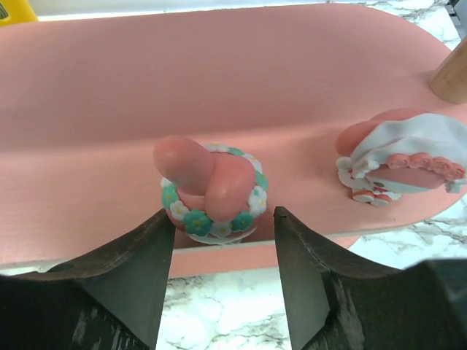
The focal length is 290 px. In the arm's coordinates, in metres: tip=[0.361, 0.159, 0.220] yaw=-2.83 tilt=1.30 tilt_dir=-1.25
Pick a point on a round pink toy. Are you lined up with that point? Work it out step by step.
Round pink toy: at (406, 151)
Where the gripper would land if it went straight down: (223, 214)
Error right in the picture ~ 0.075 m
Error up in the picture ~ 0.011 m
Picture right, in the arm's axes = (cos(yaw), sin(yaw)) = (cos(-2.83), sin(-2.83)) = (-0.952, -0.307)
Picture up, in the arm's axes = (-sin(yaw), cos(yaw)) = (0.307, -0.952)
Move = error right * picture right + error up * picture up = 0.075 * (-0.952, -0.307) + 0.011 * (0.307, -0.952) = (-0.068, -0.033) m
Goal = tip + move = (0.361, 0.159) + (-0.068, -0.033) = (0.293, 0.126) m
Length of the move = sqrt((-0.068)**2 + (-0.033)**2) = 0.076 m
Lined up (within 0.02 m)? 0.076 >= 0.02, so no
